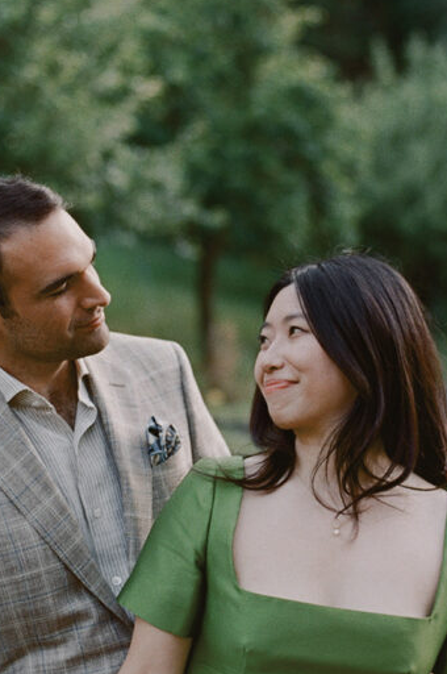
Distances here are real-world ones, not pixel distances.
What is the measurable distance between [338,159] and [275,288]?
1518cm

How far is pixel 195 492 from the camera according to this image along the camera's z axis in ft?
6.43

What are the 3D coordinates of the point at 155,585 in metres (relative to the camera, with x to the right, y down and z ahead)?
(-0.11, 0.42, 1.90)

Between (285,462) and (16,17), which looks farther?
(16,17)

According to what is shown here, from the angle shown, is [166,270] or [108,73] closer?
[108,73]

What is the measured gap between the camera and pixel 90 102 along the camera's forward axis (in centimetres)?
1150

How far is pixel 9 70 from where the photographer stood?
1107cm

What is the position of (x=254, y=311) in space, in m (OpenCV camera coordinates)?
(0.63, -0.52, 23.44)

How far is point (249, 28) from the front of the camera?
53.2 ft

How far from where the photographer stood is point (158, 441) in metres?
2.21

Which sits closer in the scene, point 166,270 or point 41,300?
point 41,300

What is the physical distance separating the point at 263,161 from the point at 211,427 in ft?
45.9

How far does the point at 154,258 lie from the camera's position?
24283 millimetres

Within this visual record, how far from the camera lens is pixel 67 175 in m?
11.6

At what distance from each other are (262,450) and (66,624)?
0.47 metres

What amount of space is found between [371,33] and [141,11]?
22.6 m

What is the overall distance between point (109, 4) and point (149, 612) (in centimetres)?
1080

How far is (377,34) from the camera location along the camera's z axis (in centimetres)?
3321

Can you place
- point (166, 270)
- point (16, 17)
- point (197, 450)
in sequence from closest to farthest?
point (197, 450) → point (16, 17) → point (166, 270)

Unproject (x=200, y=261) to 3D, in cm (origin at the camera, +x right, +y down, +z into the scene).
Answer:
(-35, -115, 1754)

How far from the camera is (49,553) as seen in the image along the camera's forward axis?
2017mm

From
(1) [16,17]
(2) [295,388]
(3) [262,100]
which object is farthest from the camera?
(3) [262,100]

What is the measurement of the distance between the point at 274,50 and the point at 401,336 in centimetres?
1500
